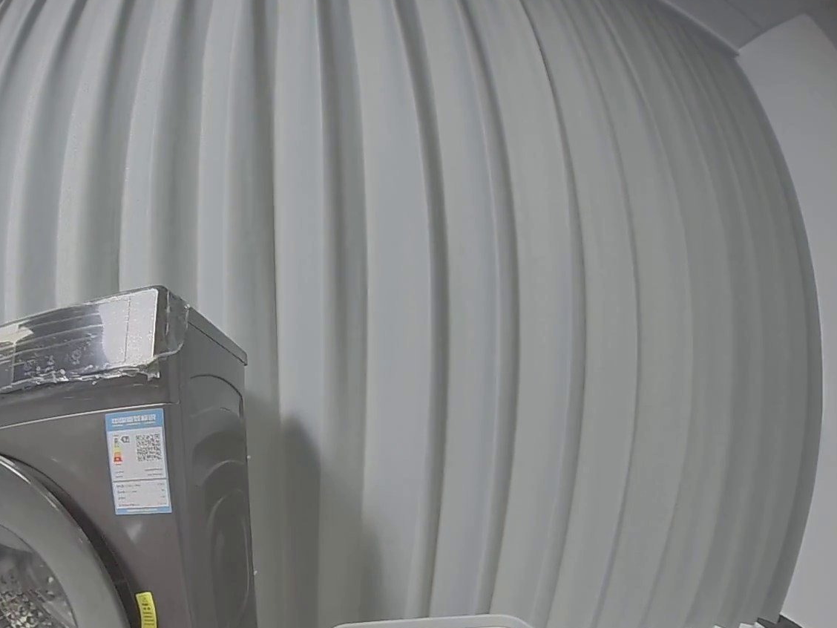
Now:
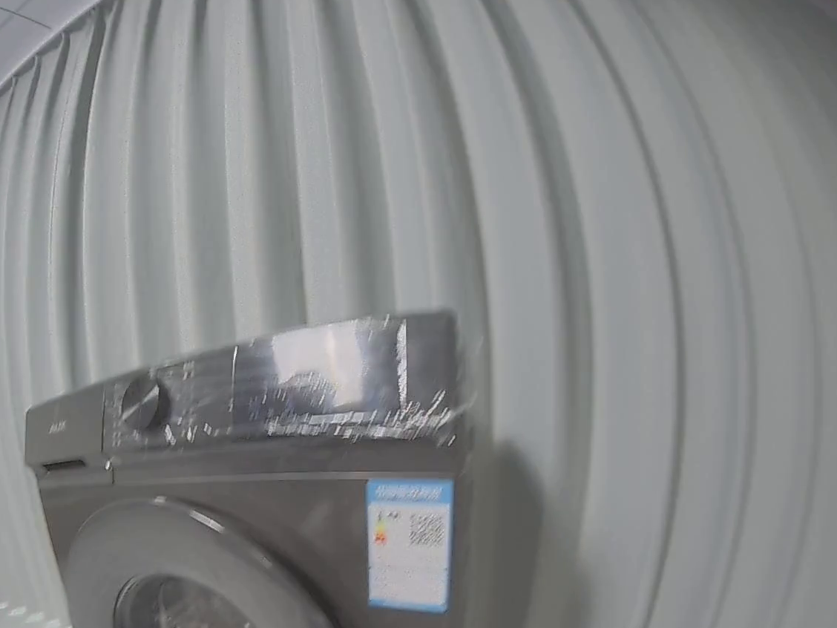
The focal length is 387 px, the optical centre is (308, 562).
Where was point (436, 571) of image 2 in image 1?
[160, 479]
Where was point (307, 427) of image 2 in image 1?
[63, 377]
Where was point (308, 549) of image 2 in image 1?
[69, 476]
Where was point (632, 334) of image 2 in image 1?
[397, 320]
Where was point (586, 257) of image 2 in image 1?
[363, 258]
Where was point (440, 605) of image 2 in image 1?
[167, 507]
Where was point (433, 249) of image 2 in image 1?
[225, 251]
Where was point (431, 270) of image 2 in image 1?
[222, 269]
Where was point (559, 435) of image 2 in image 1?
[331, 406]
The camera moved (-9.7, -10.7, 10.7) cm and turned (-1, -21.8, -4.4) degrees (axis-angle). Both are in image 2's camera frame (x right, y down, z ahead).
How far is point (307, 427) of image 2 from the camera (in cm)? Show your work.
In image 1: (63, 377)
Lens distortion: too large to triangulate
Depth: about 29.8 cm
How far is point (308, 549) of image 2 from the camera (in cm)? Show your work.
In image 1: (69, 476)
Lens distortion: too large to triangulate
Depth: about 34.7 cm
